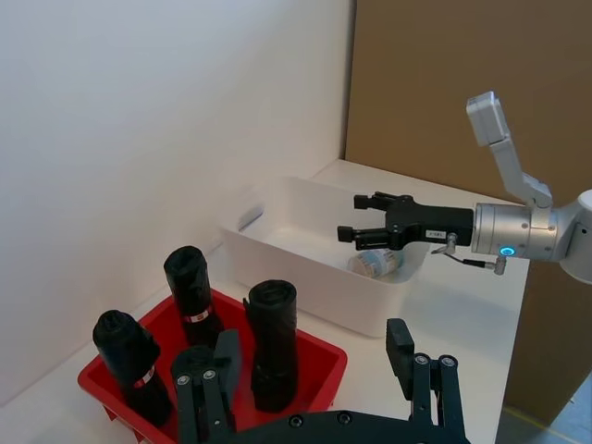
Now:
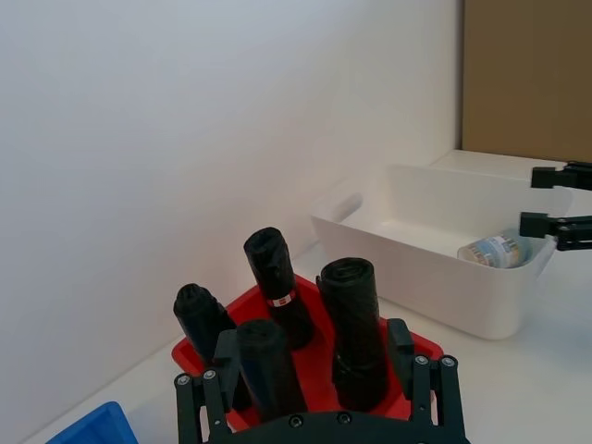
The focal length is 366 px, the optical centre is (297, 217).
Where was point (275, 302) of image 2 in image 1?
[192, 318]
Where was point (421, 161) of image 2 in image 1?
[311, 169]
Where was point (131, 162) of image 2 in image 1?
[25, 171]
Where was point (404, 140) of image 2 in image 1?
[299, 150]
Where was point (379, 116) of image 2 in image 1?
[280, 127]
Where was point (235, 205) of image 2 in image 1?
[140, 215]
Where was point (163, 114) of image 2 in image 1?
[65, 118]
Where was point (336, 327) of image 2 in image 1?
[259, 343]
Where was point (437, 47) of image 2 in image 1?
[330, 67]
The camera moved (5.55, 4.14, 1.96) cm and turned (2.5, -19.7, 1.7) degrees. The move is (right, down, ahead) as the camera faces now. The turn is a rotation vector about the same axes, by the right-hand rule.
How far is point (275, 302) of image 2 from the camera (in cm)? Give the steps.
Match in image 1: (192, 318)
Lens distortion: small
With the camera's turn undone = (192, 318) rotated by (-2.5, 19.7, -1.7) degrees = (323, 333)
Shift in x = 323 - 275 = 48 px
Pixels from centre = 323 - 297 = 26 px
Depth = (focal length * move right - pixels from centre * move ahead) / shift = (366 * 5.55 - 26 * 1.96) / 48 = (2031.3 - 50.96) / 48 = 1980.34 / 48 = 41.3 cm
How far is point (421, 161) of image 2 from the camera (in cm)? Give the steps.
Match in image 1: (311, 169)
Lens distortion: small
With the camera's turn undone = (311, 169) rotated by (-2.5, 19.7, -1.7) degrees = (442, 180)
Shift in x = 442 - 421 = 21 px
Pixels from centre = 442 - 297 = 145 px
Depth = (focal length * move right - pixels from centre * move ahead) / shift = (366 * 5.55 - 145 * 1.96) / 21 = (2031.3 - 284.2) / 21 = 1747.1 / 21 = 83.2 cm
